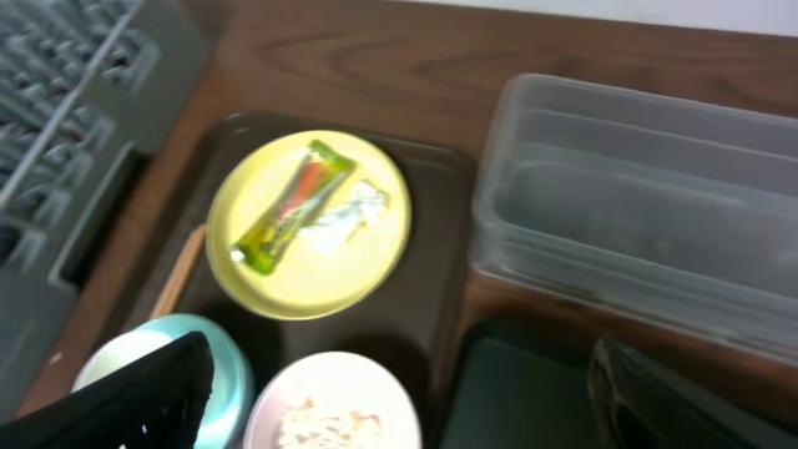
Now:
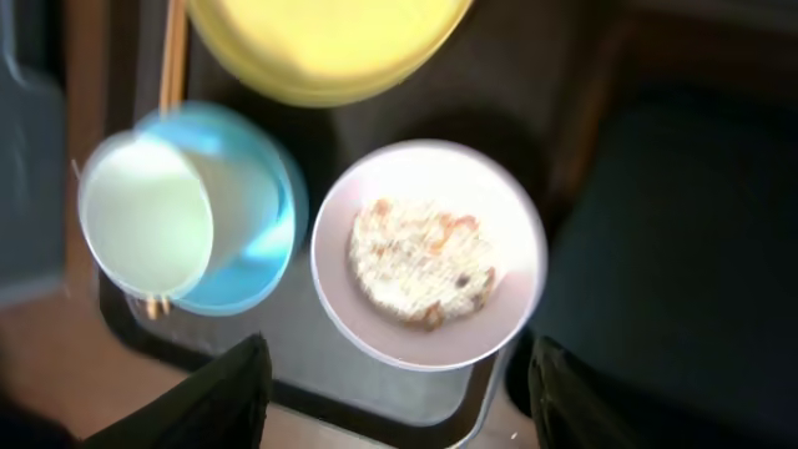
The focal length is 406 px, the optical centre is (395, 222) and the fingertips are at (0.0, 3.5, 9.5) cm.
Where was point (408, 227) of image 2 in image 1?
[326, 422]
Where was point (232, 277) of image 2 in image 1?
out of view
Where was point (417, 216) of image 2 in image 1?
[334, 414]
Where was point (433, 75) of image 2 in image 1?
[356, 312]
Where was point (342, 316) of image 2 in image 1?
out of view
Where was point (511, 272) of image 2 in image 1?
out of view
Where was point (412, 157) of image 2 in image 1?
[331, 363]
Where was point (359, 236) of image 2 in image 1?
[288, 428]
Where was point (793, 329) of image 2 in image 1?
out of view
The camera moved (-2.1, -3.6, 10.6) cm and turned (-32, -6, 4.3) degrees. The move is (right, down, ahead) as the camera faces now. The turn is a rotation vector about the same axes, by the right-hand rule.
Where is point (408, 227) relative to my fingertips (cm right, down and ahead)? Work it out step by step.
Same point in image 1: (326, 422)
Lens distortion: small
With the camera's turn undone = (326, 422) rotated by (32, 6, -4.3) degrees = (380, 183)
Disparity in y = 183 - 227 = -44 px
Pixels from centre = 183 - 222 = -39 px
Depth = (focal length * move down - pixels from centre * move ahead) / disparity = (406 * (-3.6) - (-39) * 10.6) / (-44) = (-1461.6 - (-413.4)) / (-44) = -1048.2 / (-44) = 23.8 cm
Right of the camera = (x - centre x) * depth / focal length = (408 - 395) * 23.8 / 406 = 0.8 cm
Down from the camera = (y - centre y) * depth / focal length = (227 - 222) * 23.8 / 406 = 0.3 cm
Offset = (right, down, depth) - fingertips = (0.8, 0.3, 23.8) - (0.0, 3.5, 9.5) = (0.8, -3.2, 14.3) cm
Would the fingertips close on that exact spot? no
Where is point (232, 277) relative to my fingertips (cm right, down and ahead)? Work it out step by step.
Same point in image 1: out of view, so can't triangulate
Depth ~ 24.5 cm
Right of the camera = (x - centre x) * depth / focal length = (232 - 395) * 24.5 / 406 = -9.8 cm
Down from the camera = (y - centre y) * depth / focal length = (277 - 222) * 24.5 / 406 = 3.3 cm
Offset = (right, down, depth) - fingertips = (-9.8, 3.3, 24.5) - (0.0, 3.5, 9.5) = (-9.8, -0.2, 15.0) cm
Would the fingertips close on that exact spot? no
